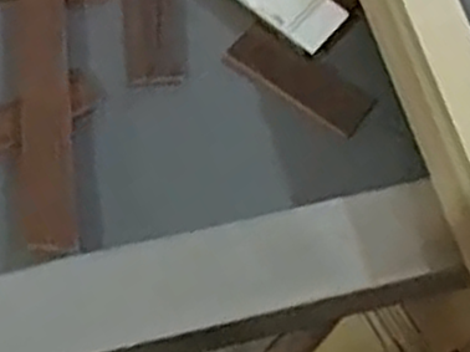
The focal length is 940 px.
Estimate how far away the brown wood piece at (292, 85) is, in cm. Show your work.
Opposite edges: (237, 38), (365, 120)
Actual span ≈ 12.1 cm
Span in the image = sqrt((365 - 237)^2 + (120 - 38)^2) = 152 px
Depth = focal length * actual span / span in the image = 940 * 12.1 / 152 = 74.8 cm
